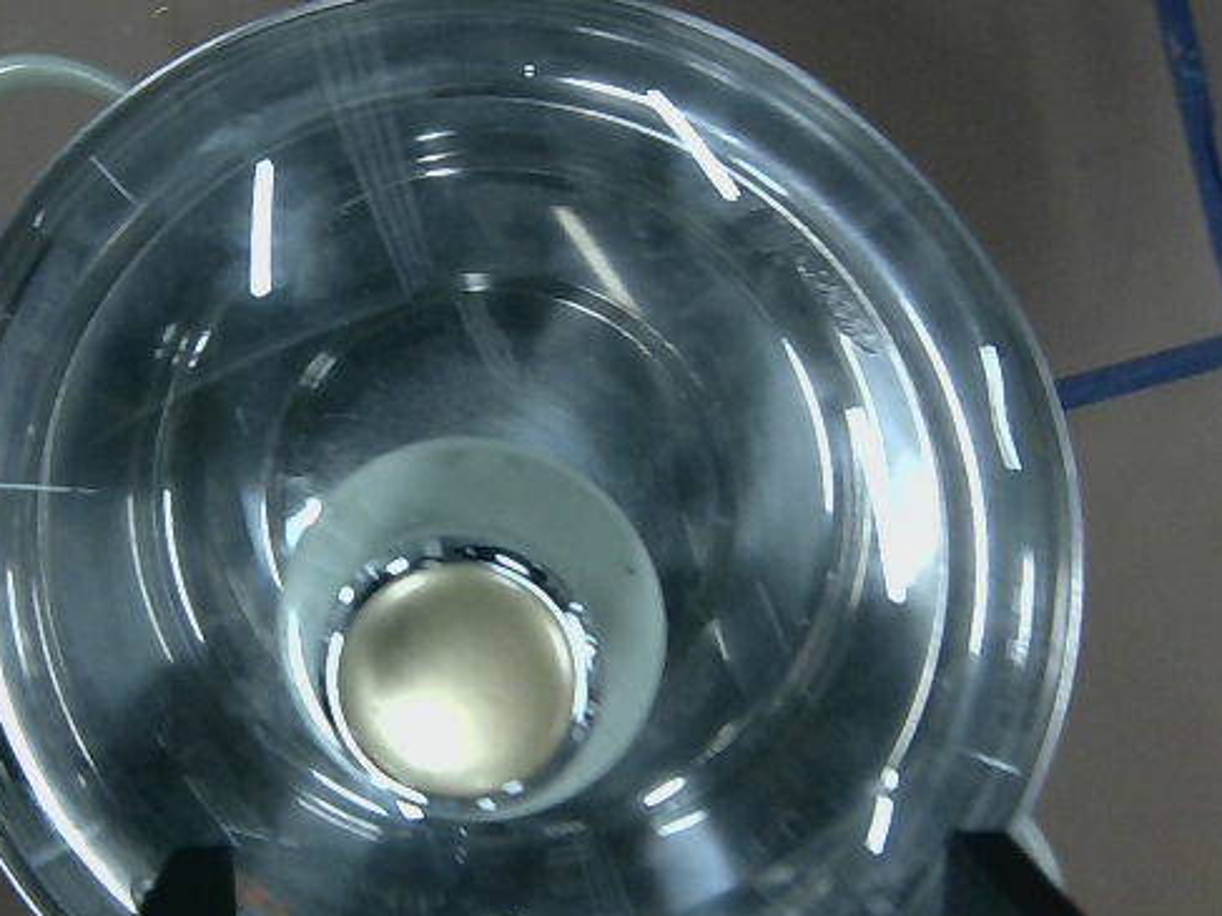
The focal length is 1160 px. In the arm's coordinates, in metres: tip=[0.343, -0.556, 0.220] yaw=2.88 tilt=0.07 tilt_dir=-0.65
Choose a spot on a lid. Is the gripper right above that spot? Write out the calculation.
Lid: pixel (816, 468)
Going straight down, the gripper lands at: (581, 784)
Error right in the image ~ 0.060 m
Error up in the image ~ 0.043 m
Image right, in the arm's axes = (cos(yaw), sin(yaw)) = (cos(2.88), sin(2.88)) = (-0.966, 0.259)
Image up, in the arm's axes = (-sin(yaw), cos(yaw)) = (-0.259, -0.966)
Move = error right * image right + error up * image up = 0.060 * (-0.966, 0.259) + 0.043 * (-0.259, -0.966) = (-0.069, -0.026) m
New position = tip + move = (0.343, -0.556) + (-0.069, -0.026) = (0.274, -0.582) m
Distance to move = sqrt((-0.069)**2 + (-0.026)**2) = 0.074 m
Lined up (within 0.02 m)? 0.074 >= 0.02, so no
